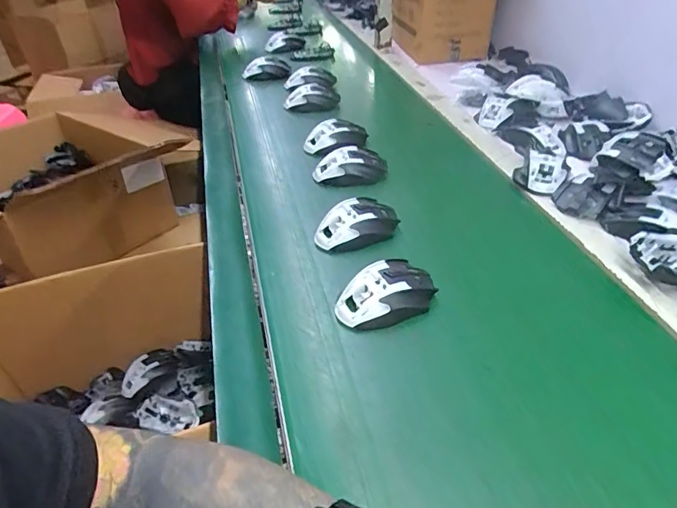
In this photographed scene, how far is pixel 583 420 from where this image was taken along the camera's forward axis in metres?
0.85

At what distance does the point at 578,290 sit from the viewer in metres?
0.79

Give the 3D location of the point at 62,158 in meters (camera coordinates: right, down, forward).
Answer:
(-0.791, -0.274, 1.353)

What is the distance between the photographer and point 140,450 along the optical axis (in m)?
0.31

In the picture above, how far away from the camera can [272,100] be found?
104.1cm

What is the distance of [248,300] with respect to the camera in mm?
520

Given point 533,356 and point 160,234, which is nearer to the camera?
point 533,356

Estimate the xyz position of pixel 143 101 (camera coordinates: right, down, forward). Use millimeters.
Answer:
(-610, -478, 1479)

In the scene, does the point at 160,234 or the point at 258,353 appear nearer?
the point at 258,353

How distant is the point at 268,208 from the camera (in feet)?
2.35

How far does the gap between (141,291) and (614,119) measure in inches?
34.86

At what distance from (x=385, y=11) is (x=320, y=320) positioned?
102.3 centimetres

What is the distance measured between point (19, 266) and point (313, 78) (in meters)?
0.79

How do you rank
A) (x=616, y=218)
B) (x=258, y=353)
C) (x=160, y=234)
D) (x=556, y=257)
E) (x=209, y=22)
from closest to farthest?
(x=258, y=353) → (x=616, y=218) → (x=556, y=257) → (x=160, y=234) → (x=209, y=22)

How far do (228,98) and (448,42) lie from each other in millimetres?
606

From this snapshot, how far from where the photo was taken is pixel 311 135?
0.83m

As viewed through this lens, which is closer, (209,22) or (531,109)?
(531,109)

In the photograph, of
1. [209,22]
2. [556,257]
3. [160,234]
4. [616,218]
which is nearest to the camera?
[616,218]

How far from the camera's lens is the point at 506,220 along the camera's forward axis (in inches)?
32.64

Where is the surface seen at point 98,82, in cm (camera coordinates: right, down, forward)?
(-102.7, -73.6, 202.1)

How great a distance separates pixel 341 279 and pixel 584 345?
1.648 ft

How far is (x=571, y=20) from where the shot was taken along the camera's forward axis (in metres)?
0.99

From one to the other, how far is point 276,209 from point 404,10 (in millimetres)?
776
